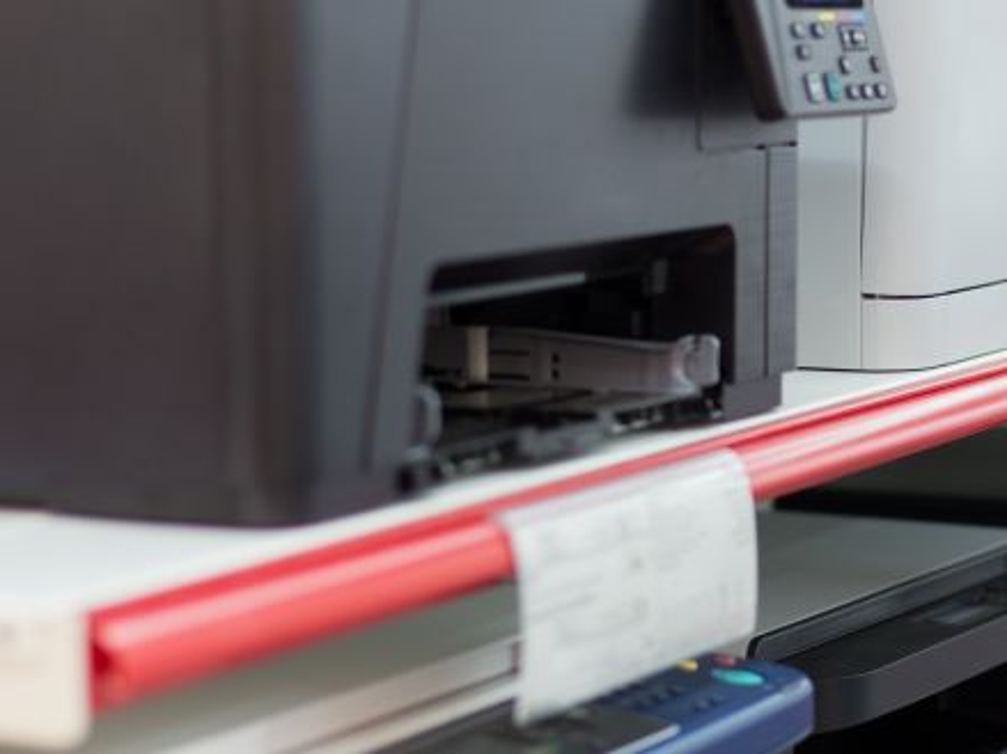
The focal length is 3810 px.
1. I need the width of the price tag at pixel (631, 578). (in feet)
I'd say 0.3 ft.
2. Figure out the length of the price tag at pixel (631, 578). (in feet)
Best guess, 0.5 ft.
3. Find the distance between the printer at pixel (971, 60) and the price tag at pixel (631, 578). (in feet)
That's roughly 1.9 ft.
